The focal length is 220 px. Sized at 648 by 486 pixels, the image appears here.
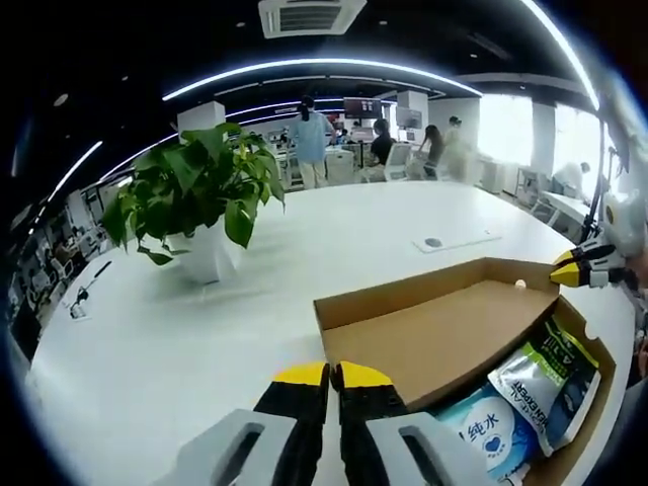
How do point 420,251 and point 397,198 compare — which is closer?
point 420,251

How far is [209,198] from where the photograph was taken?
0.274 m

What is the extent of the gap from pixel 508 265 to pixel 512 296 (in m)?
0.064

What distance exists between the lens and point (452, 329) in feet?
0.642

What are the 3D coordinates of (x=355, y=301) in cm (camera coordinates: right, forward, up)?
(2.7, 25.8, -4.6)

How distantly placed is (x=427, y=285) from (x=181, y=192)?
0.375 m

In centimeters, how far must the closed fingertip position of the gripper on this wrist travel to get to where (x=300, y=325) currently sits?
17.3

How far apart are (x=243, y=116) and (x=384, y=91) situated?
404.0 centimetres

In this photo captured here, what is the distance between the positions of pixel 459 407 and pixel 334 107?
6.432 m

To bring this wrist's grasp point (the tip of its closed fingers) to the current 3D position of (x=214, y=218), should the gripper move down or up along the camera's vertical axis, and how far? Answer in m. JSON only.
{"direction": "up", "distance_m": 0.126}

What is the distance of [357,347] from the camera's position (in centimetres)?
21.1

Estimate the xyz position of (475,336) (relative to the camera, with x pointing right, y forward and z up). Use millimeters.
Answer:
(138, 167, -71)

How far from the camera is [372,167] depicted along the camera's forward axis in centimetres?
236.4

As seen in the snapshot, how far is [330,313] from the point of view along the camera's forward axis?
10.04 inches

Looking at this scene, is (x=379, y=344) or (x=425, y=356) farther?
(x=379, y=344)

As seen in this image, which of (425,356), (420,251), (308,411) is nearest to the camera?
(308,411)

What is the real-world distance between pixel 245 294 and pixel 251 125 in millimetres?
6360

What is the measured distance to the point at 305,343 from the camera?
0.262m

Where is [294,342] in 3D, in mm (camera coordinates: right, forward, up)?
(-52, 263, -103)

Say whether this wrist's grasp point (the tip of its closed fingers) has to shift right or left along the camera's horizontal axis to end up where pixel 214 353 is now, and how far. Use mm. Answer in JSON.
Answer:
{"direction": "left", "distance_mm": 165}

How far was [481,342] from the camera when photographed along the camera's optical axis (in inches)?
6.08

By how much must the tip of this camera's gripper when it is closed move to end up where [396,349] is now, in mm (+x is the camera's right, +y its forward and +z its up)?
(63, 65, -33)

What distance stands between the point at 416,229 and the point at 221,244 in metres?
0.450

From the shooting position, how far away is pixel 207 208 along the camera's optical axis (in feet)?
0.916

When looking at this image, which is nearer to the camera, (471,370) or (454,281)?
(471,370)

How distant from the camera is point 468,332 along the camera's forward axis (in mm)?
178

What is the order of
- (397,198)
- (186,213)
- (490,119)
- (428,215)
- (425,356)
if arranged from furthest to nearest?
(490,119) → (397,198) → (428,215) → (186,213) → (425,356)
